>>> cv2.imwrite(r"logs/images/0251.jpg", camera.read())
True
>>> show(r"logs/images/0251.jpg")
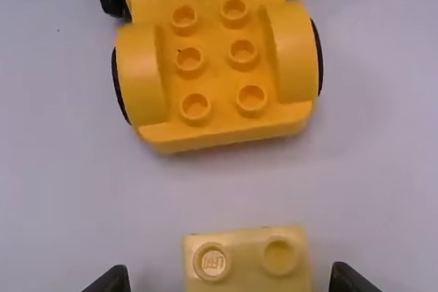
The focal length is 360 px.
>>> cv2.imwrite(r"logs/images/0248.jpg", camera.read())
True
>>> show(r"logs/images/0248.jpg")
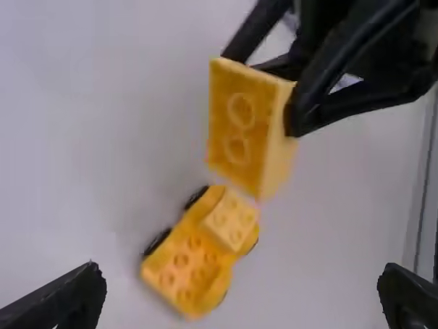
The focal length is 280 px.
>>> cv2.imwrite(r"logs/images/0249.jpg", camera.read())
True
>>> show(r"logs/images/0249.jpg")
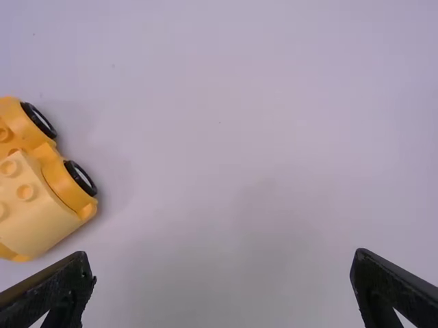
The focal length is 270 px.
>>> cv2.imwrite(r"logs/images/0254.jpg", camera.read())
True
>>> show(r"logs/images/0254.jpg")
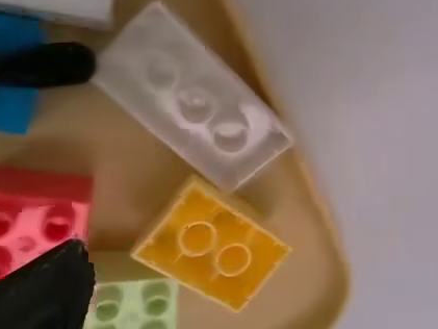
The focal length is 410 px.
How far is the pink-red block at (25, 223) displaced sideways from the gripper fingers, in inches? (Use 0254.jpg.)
2.8 left
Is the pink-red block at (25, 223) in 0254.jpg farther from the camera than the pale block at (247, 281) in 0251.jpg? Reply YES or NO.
YES
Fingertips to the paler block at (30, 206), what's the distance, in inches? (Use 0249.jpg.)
4.3
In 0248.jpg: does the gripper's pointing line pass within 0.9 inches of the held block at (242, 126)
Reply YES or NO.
NO
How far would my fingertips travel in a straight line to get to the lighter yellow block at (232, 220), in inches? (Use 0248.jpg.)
4.5
